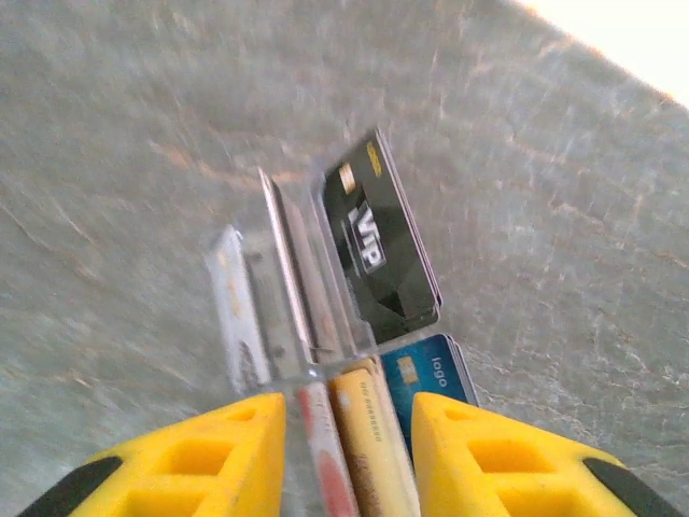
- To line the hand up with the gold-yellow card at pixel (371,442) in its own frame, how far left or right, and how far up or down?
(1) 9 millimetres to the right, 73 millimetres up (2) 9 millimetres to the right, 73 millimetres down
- 2
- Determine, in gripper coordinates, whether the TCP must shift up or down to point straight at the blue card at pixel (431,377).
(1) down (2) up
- 1
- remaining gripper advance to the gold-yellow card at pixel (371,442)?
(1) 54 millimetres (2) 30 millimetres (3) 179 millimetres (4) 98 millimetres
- 1
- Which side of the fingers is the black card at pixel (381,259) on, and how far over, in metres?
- 0.014 metres to the right
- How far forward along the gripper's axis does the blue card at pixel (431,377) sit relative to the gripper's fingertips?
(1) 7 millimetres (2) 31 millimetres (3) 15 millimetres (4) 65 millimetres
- 4
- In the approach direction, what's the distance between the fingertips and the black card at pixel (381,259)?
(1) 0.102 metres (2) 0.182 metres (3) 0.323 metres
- 1
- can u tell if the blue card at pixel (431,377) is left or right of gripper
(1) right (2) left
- 1
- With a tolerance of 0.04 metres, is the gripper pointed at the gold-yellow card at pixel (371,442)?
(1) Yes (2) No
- 2
